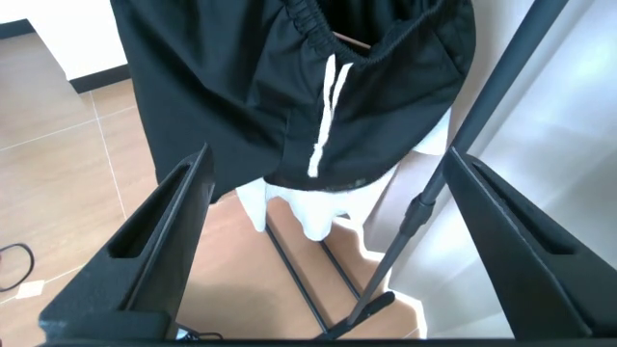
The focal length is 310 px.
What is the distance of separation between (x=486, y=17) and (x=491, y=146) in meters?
0.211

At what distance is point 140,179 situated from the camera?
137.7 centimetres

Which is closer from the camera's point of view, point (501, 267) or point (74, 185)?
point (501, 267)

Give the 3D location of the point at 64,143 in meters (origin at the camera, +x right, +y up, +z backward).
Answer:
(-1.143, 0.147, -1.471)

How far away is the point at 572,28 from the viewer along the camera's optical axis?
1.202 ft

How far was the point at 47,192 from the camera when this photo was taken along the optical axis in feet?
4.324

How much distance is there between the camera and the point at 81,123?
5.082 ft

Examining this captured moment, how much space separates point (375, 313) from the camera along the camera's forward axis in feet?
3.741

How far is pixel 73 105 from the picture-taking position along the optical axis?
5.298 feet

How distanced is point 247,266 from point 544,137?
1.043m

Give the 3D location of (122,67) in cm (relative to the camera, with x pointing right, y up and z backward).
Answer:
(-99.7, 58.6, -170.4)

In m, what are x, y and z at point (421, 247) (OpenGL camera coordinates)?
(0.355, -0.220, -0.924)

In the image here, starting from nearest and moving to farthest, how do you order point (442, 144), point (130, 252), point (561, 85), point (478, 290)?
point (130, 252), point (561, 85), point (442, 144), point (478, 290)

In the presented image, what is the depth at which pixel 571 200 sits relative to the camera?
0.523 meters

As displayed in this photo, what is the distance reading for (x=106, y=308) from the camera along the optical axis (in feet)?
0.244

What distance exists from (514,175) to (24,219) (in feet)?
5.483

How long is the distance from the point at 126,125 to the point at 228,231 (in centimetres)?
79.9

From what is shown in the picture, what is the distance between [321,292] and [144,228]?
1173 millimetres

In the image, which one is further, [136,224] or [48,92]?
[48,92]

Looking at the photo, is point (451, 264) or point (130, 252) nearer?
point (130, 252)

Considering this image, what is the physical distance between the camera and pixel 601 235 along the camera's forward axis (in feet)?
1.563

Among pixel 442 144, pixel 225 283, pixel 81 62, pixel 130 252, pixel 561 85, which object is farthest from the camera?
pixel 81 62

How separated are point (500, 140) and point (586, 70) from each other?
15.5cm
